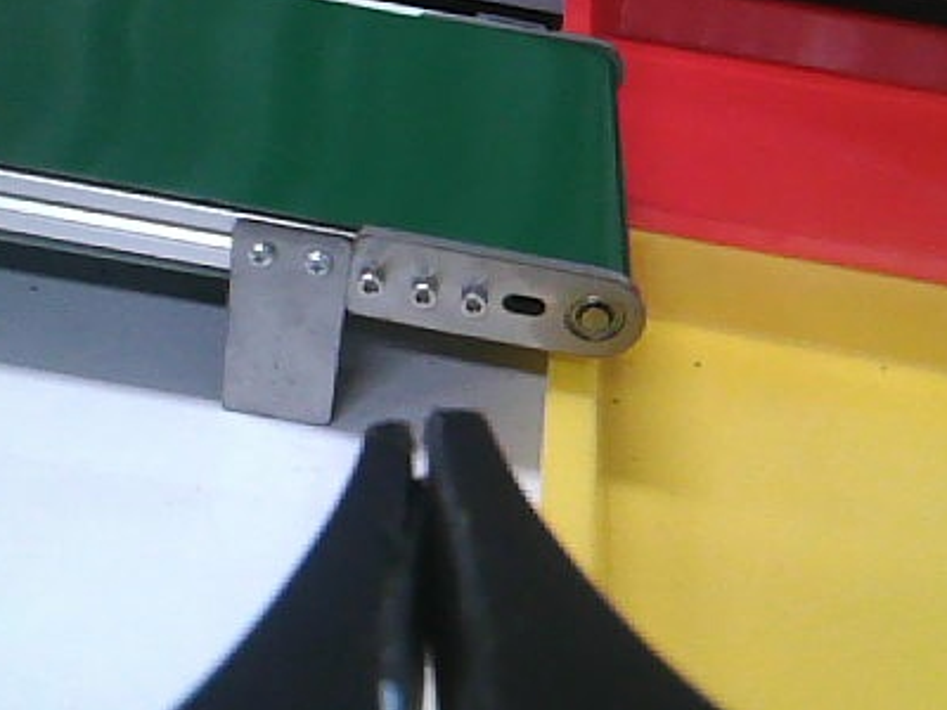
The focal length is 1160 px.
To be in line with the yellow tray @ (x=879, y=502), the fingertips should slide 13.5 centimeters to the right.
In the gripper's forward direction, the gap from the tips to the yellow tray measures 20.0 centimeters.
